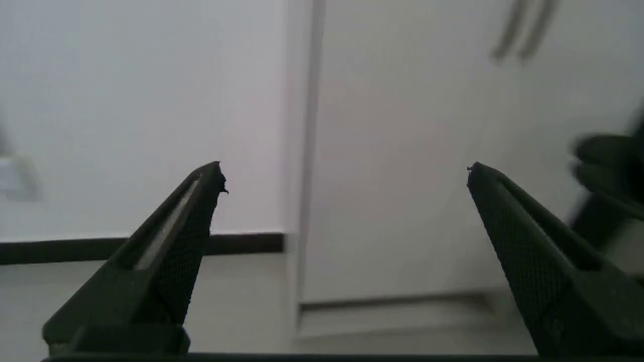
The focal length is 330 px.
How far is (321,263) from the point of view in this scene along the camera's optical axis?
622mm

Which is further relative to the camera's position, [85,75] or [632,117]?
[85,75]

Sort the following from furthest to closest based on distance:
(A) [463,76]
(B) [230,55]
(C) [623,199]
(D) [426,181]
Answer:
(B) [230,55] > (D) [426,181] > (A) [463,76] > (C) [623,199]

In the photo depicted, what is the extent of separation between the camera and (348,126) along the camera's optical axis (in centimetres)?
46.5

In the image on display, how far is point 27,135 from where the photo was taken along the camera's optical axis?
0.69 m

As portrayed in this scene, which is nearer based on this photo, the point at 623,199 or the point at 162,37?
the point at 623,199

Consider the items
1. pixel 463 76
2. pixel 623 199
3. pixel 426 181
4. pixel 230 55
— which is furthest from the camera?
pixel 230 55

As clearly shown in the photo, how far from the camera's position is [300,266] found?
2.011 ft

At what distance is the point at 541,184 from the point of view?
589 mm

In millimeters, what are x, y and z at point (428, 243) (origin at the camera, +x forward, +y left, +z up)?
(651, -214, -118)

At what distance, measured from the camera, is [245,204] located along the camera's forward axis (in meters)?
0.88

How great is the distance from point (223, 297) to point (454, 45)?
2.487 feet

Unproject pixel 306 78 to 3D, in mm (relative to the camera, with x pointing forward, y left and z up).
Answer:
(414, 18, 134)

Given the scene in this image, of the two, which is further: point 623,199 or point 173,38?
point 173,38

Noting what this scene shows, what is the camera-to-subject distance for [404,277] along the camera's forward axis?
0.70 meters

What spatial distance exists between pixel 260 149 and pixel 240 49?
8.96 inches

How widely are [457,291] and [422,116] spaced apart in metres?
0.49

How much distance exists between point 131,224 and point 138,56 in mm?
433

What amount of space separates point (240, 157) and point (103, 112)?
0.30 meters

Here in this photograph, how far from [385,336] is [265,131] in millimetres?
583

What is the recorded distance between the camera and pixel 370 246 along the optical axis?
2.041 ft

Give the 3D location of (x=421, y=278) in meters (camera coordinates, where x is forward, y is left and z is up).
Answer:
(0.717, -0.221, -0.205)

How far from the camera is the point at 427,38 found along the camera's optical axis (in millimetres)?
416
